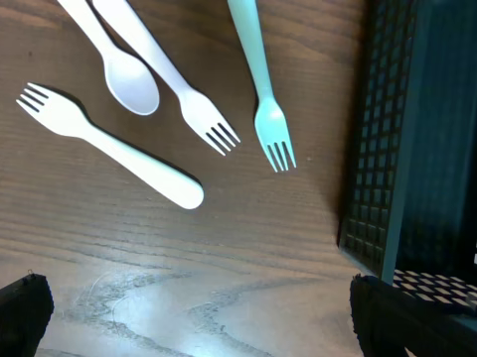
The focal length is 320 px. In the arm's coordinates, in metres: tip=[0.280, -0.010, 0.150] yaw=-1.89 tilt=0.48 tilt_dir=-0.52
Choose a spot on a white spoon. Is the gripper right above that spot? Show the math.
White spoon: at (131, 84)
Where the gripper would land: (173, 225)
Offset right in the picture ≈ -0.033 m
Offset up in the picture ≈ 0.108 m
Picture right, in the arm's axes = (cos(yaw), sin(yaw)) = (cos(-1.89), sin(-1.89)) = (-0.314, -0.949)
Picture up, in the arm's axes = (-sin(yaw), cos(yaw)) = (0.949, -0.314)
Move = offset right · picture right + offset up · picture up = -0.033 · (-0.314, -0.949) + 0.108 · (0.949, -0.314) = (0.113, -0.003) m
Target = tip + move = (0.280, -0.010) + (0.113, -0.003) = (0.393, -0.013) m
Distance to move = √(0.113² + (-0.003)²) = 0.113 m
Lined up (within 0.02 m)? 0.113 ≥ 0.02, so no
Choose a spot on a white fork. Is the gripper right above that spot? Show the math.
White fork: at (52, 109)
Where the gripper would land: (173, 225)
Offset right in the picture ≈ -0.092 m
Offset up in the picture ≈ 0.088 m
Picture right, in the arm's axes = (cos(yaw), sin(yaw)) = (cos(-1.89), sin(-1.89)) = (-0.314, -0.949)
Picture up, in the arm's axes = (-sin(yaw), cos(yaw)) = (0.949, -0.314)
Move = offset right · picture right + offset up · picture up = -0.092 · (-0.314, -0.949) + 0.088 · (0.949, -0.314) = (0.112, 0.060) m
Target = tip + move = (0.280, -0.010) + (0.112, 0.060) = (0.392, 0.050) m
Distance to move = √(0.112² + 0.060²) = 0.127 m
Lined up (within 0.02 m)? 0.127 ≥ 0.02, so no
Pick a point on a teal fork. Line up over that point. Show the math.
Teal fork: at (270, 125)
Where the gripper would land: (173, 225)
Offset right in the picture ≈ 0.077 m
Offset up in the picture ≈ 0.080 m
Picture right, in the arm's axes = (cos(yaw), sin(yaw)) = (cos(-1.89), sin(-1.89)) = (-0.314, -0.949)
Picture up, in the arm's axes = (-sin(yaw), cos(yaw)) = (0.949, -0.314)
Move = offset right · picture right + offset up · picture up = 0.077 · (-0.314, -0.949) + 0.080 · (0.949, -0.314) = (0.052, -0.098) m
Target = tip + move = (0.280, -0.010) + (0.052, -0.098) = (0.332, -0.108) m
Distance to move = √(0.052² + (-0.098)²) = 0.111 m
Already lined up (within 0.02 m)? 0.111 ≥ 0.02, so no
